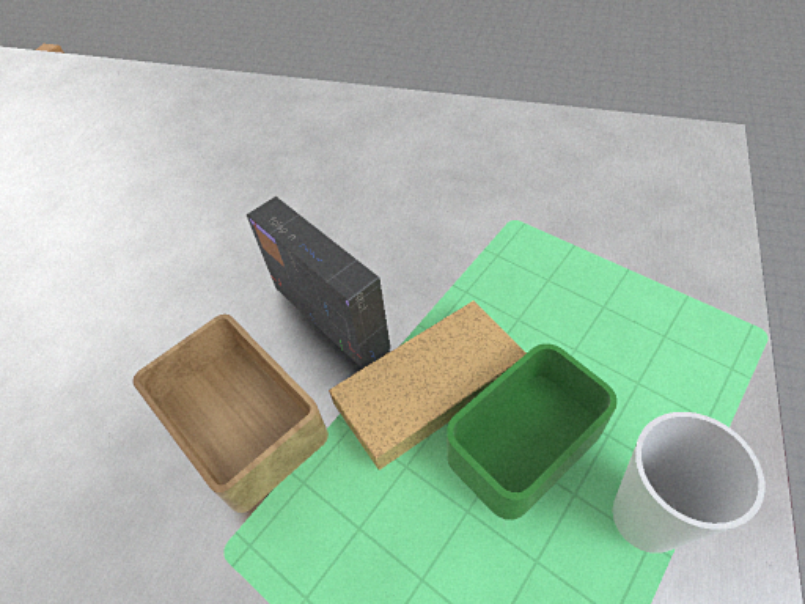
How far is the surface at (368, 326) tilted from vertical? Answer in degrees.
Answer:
0 deg
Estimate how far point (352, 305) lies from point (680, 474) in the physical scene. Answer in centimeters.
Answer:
24.7cm
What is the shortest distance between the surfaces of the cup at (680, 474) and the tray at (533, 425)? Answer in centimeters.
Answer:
2.9cm
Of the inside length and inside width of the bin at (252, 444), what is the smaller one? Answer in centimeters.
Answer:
8.0cm
